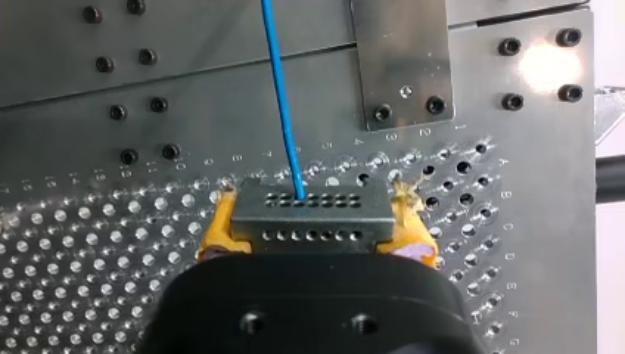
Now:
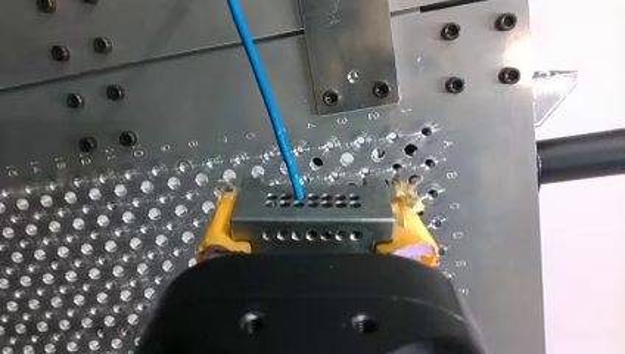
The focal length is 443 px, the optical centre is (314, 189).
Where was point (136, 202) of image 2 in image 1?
[176, 216]
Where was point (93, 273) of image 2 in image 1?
[129, 287]
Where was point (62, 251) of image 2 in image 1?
[98, 264]
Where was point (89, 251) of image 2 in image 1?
[125, 264]
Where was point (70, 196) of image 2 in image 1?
[108, 209]
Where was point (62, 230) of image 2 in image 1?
[99, 243]
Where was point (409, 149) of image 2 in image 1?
[460, 167]
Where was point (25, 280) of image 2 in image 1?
[60, 292]
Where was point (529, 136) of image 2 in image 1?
[589, 155]
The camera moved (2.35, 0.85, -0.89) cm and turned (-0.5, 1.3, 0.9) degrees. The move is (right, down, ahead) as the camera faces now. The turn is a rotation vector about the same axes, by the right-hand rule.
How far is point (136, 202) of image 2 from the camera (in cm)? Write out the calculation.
In image 1: (176, 216)
Lens distortion: small
With the camera's turn undone = (176, 216) rotated by (0.5, -1.3, -0.9) degrees = (165, 215)
Disparity in x = 165 - 136 = 29 px
Pixels from centre = 165 - 314 = -149 px
Depth = (focal length · move right - pixels from centre · move ahead) / disparity = (443 · 2.35 - (-149) · (-0.89)) / 29 = (1041.05 - 132.61) / 29 = 908.44 / 29 = 31.3 cm
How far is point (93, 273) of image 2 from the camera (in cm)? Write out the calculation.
In image 1: (129, 287)
Lens distortion: small
With the camera's turn undone = (129, 287) rotated by (0.5, -1.3, -0.9) degrees = (119, 287)
Disparity in x = 119 - 93 = 26 px
Pixels from centre = 119 - 314 = -195 px
Depth = (focal length · move right - pixels from centre · move ahead) / disparity = (443 · 2.35 - (-195) · (-0.89)) / 26 = (1041.05 - 173.55) / 26 = 867.5 / 26 = 33.4 cm
